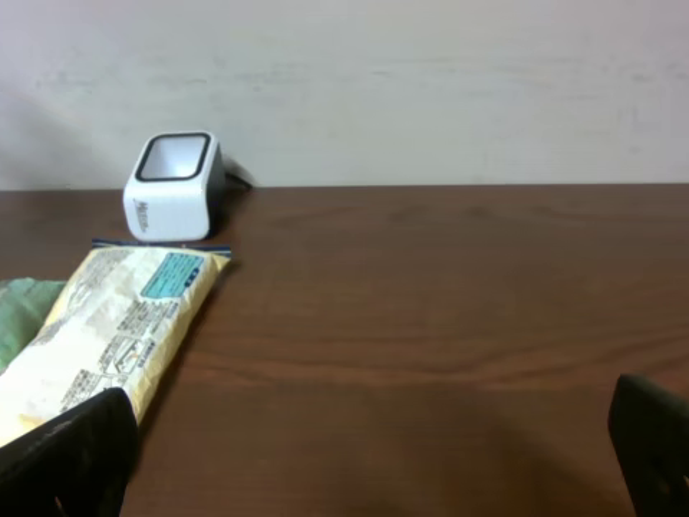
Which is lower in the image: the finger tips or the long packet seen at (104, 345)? the finger tips
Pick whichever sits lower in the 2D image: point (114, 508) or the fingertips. point (114, 508)
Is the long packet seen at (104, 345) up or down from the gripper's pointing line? down
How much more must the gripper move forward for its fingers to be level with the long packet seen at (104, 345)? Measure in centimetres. 19.2
